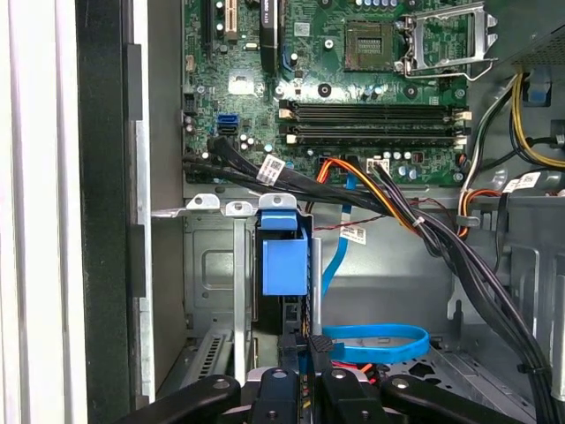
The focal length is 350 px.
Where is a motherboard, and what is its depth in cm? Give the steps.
Pixel: (301, 79)
Edge pixels: (182, 92), (466, 92)
Size in pixels = 466 - 182 = 284 px
Real size ≈ 24.5 cm
Depth = focal length · real size / size in pixels = 350 · 24.5 / 284 = 30.2 cm
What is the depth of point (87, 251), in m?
0.14
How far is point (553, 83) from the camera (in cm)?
31.6
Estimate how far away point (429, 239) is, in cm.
24.8
